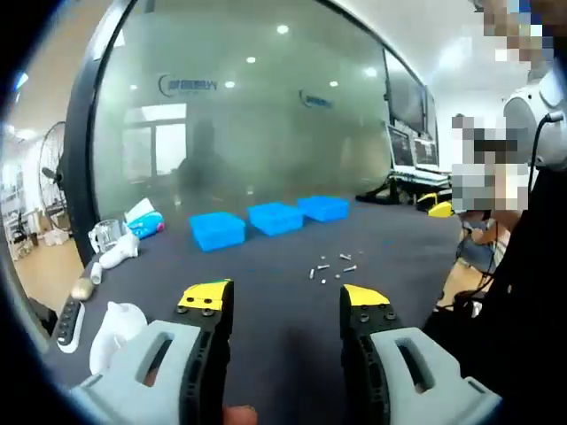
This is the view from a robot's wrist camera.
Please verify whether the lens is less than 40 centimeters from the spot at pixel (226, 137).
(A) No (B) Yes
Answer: (A)
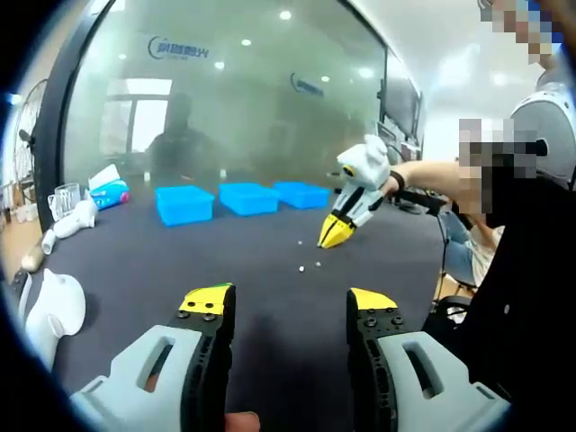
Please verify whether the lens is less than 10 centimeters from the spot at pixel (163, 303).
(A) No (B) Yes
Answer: (A)
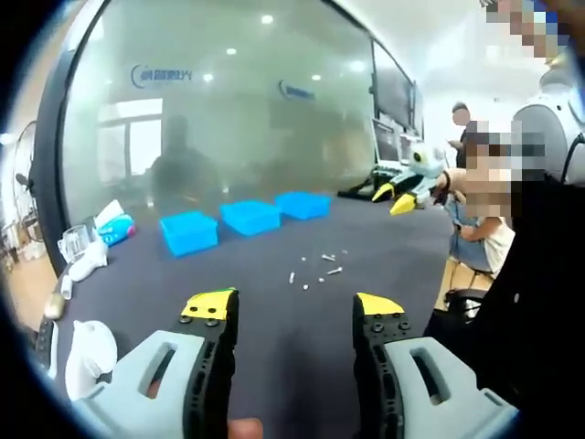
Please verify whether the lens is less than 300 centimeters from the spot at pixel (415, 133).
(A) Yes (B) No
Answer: (A)
